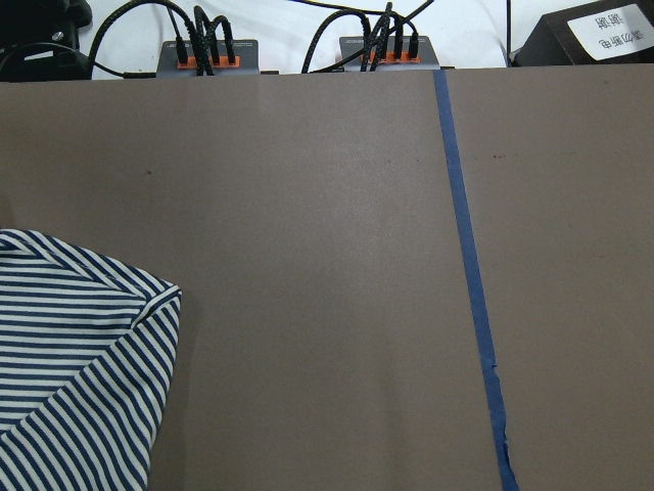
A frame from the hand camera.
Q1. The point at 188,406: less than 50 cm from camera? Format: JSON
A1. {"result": true}

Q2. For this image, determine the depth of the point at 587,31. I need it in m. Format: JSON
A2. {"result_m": 0.432}

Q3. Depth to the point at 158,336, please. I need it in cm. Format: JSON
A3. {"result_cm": 28.4}

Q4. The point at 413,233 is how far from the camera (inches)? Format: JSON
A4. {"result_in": 12.7}

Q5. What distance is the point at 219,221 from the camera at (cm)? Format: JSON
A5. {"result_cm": 31.6}

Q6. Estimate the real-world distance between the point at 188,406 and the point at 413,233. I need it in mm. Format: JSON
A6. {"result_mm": 179}

